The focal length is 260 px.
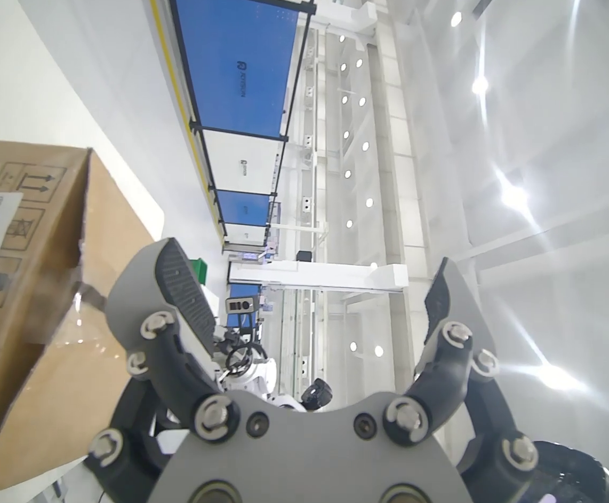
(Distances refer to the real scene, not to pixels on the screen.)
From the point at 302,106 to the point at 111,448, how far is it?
26.790 feet

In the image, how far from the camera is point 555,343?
305.4 centimetres

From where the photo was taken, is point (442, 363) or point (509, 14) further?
point (509, 14)

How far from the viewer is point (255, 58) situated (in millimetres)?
2186

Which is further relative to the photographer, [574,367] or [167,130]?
[574,367]

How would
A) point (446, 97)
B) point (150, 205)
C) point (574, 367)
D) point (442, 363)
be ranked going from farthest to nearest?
point (446, 97) > point (574, 367) > point (150, 205) > point (442, 363)

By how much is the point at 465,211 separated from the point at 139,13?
4891 mm

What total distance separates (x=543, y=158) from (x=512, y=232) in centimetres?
107.8

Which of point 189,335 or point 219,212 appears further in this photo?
point 219,212

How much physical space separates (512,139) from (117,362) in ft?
16.18

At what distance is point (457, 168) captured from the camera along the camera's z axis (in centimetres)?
443.5

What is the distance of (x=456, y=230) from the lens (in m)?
4.45

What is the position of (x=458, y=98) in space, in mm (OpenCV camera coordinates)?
(2773, -2756, 4318)

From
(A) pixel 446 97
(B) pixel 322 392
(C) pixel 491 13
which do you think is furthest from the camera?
(A) pixel 446 97

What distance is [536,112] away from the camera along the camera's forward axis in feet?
10.30

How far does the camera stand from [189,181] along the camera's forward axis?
319.1cm

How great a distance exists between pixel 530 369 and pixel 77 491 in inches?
192.23

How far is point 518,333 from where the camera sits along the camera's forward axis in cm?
352.7

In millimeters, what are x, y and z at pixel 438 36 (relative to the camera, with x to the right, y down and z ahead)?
(2637, -4276, 4633)

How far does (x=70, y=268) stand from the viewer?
7.44 inches

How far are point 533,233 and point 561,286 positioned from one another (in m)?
0.78

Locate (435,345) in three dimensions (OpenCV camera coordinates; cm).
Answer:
(4.1, 2.9, 7.8)

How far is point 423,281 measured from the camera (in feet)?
16.54
